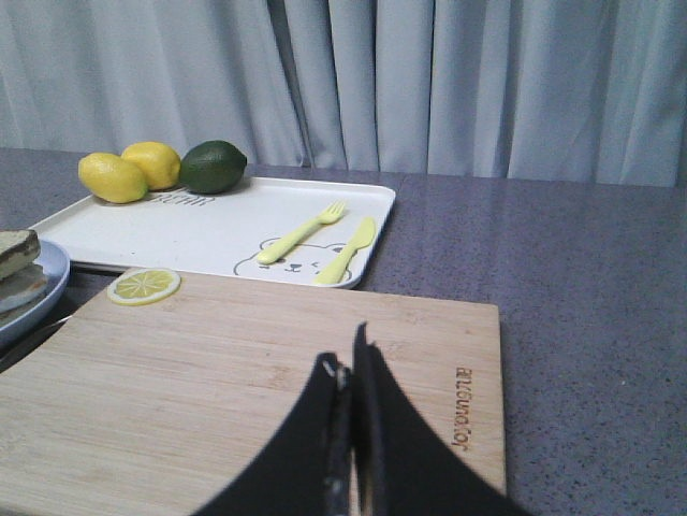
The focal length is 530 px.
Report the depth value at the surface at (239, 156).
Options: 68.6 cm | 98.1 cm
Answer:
68.6 cm
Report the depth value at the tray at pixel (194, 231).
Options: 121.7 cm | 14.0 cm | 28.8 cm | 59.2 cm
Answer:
59.2 cm
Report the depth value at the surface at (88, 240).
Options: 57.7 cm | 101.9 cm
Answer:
57.7 cm
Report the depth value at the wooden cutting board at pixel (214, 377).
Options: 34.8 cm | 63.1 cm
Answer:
34.8 cm
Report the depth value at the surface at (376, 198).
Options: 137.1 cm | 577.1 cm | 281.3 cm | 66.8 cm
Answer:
66.8 cm
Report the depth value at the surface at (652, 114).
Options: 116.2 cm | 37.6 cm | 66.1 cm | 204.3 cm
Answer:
66.1 cm
